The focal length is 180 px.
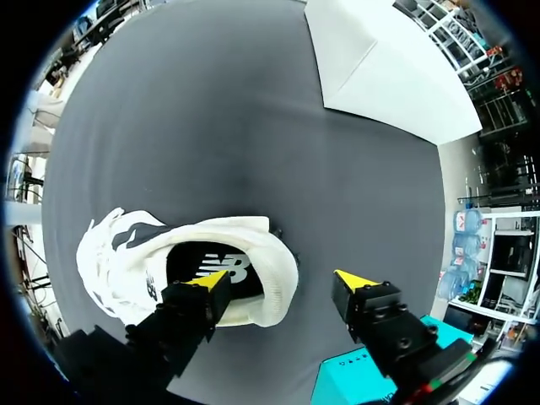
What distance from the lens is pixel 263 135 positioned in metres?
0.203

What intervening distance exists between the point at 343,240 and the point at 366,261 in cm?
5.2

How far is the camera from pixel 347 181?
0.220 meters

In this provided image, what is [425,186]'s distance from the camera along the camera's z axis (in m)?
0.256

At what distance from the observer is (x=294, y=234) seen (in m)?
0.204

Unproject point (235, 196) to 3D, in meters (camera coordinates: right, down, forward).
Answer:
(-0.053, -0.013, 0.194)

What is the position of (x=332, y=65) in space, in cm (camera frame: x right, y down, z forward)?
(6.7, -19.3, 17.6)

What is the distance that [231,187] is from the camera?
0.193m

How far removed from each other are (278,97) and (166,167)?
17.2 centimetres

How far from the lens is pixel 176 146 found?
0.597 ft

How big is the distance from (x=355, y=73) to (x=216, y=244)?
228 millimetres

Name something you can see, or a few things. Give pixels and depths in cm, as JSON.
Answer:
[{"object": "shoe", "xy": [252, 237], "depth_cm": 11.7}, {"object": "dark insole", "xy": [198, 267], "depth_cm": 15.1}]

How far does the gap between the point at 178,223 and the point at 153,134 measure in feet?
0.414

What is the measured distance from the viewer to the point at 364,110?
0.215 m

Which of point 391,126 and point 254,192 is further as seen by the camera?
point 391,126

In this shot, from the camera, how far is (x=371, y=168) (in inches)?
9.04

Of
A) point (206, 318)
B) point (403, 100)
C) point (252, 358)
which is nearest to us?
point (206, 318)

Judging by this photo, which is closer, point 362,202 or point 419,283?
point 362,202
